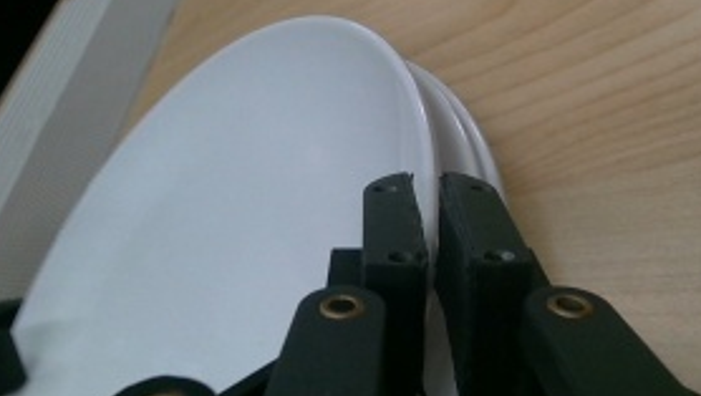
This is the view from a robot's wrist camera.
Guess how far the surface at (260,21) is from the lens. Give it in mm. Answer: 302 millimetres
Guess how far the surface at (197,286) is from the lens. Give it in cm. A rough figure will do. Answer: 20 centimetres
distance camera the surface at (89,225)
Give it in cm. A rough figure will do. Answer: 24 centimetres
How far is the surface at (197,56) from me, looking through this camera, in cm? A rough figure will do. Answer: 33 centimetres
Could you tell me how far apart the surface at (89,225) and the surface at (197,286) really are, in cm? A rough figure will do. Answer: 7 centimetres
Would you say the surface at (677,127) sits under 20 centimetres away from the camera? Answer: Yep
